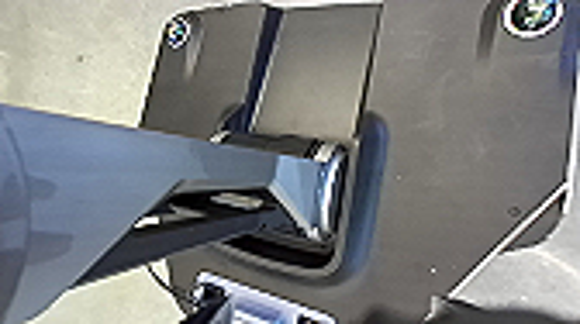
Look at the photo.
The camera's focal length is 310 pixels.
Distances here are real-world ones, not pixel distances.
The distance of the point at (x=108, y=15) from the point at (x=139, y=60) is about 0.23 m.
From the viewpoint of this photo, the point at (x=229, y=105) is 0.52 m away.
Judging by eye, the point at (x=267, y=177) is 0.27 m from the camera.
